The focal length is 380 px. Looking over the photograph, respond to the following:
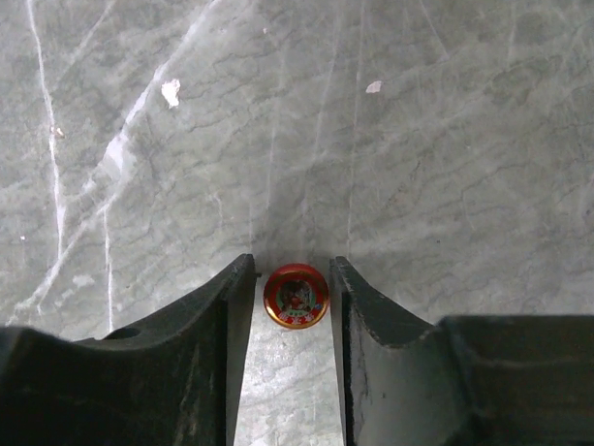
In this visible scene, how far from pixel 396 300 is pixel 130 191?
4.55 inches

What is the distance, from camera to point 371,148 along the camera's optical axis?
0.143m

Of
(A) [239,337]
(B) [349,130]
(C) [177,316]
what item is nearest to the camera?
(C) [177,316]

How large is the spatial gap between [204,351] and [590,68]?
15.9 centimetres

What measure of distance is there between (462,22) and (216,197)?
112 millimetres

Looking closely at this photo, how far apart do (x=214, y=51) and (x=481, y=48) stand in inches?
3.84

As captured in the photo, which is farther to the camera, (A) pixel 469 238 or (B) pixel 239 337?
(A) pixel 469 238

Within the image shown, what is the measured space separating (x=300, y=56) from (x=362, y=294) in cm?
9.1

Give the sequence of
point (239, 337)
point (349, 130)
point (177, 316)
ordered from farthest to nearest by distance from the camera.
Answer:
point (349, 130)
point (239, 337)
point (177, 316)

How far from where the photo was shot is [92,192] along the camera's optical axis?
0.155 metres

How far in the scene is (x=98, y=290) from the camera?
0.162 meters

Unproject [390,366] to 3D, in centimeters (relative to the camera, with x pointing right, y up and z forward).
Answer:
(1.1, -1.7, 4.5)

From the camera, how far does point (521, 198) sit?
0.143 metres

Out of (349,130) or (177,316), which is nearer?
(177,316)

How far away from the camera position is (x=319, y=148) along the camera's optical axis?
0.145 meters

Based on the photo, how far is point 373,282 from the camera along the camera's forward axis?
15.3 centimetres

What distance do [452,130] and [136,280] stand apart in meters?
0.139

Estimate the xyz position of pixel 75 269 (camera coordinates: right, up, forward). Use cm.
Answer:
(-9.3, -1.9, 16.1)

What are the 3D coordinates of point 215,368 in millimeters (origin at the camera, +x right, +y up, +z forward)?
(-19, -35, 92)

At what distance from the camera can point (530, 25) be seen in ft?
0.432

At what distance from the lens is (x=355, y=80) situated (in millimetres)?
139

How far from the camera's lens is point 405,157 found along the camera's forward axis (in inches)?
5.63
